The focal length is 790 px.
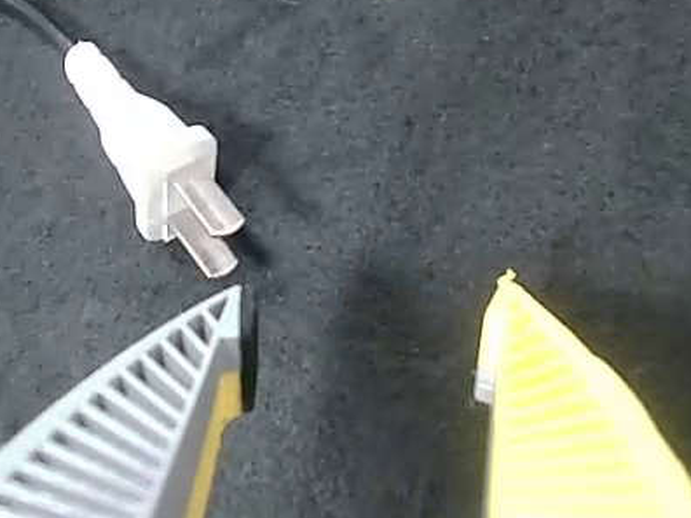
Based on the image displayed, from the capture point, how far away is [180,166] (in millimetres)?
133

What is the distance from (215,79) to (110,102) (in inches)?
0.81

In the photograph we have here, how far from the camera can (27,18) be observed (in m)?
0.158

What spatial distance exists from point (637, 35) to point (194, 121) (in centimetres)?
8.0

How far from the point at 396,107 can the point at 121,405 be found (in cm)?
7.3

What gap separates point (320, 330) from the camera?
0.470 feet

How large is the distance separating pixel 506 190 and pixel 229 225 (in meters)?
0.047

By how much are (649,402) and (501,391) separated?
38 mm

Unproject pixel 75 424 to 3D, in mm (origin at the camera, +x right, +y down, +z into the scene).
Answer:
(-33, 20, 97)

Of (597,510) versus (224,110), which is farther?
(224,110)

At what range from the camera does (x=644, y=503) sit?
0.085 meters

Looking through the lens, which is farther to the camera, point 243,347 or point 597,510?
point 243,347

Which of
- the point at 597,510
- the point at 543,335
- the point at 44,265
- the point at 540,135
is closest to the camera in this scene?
the point at 597,510

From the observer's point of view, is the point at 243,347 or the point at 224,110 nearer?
the point at 243,347

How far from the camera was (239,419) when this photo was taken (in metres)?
0.146

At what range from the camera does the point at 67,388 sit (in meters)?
0.155

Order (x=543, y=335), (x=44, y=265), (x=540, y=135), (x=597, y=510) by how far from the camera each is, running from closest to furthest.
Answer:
(x=597, y=510) < (x=543, y=335) < (x=540, y=135) < (x=44, y=265)

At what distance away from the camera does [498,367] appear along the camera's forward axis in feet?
0.367

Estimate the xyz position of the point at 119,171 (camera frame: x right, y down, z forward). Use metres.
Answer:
(-0.042, -0.016, 0.145)

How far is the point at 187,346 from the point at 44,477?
0.029 meters

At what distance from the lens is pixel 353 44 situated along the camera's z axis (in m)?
0.143

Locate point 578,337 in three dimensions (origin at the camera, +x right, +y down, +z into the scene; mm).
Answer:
(38, 13, 134)

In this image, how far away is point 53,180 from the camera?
0.516ft
